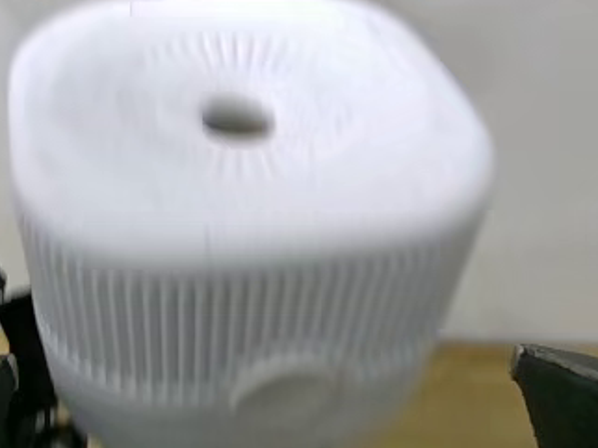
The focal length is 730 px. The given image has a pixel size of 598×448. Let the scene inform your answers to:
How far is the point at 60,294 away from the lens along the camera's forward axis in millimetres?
85

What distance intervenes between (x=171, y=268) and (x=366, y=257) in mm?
23

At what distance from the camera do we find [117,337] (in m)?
0.085

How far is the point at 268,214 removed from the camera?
0.082m

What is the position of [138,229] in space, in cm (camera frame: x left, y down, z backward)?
(1.8, 0.1, -7.8)

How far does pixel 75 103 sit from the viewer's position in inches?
3.60

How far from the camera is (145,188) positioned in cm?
8.2

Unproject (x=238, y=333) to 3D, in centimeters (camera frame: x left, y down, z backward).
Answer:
(0.7, 1.3, -8.1)

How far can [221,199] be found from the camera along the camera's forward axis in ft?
0.271

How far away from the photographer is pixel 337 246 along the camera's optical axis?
0.083 metres

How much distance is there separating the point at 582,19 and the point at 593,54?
13 mm

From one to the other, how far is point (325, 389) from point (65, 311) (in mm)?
35

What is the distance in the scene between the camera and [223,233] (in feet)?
0.260

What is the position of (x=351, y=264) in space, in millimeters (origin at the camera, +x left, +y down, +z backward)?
(-6, 5, -85)

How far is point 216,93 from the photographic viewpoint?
9.8 centimetres
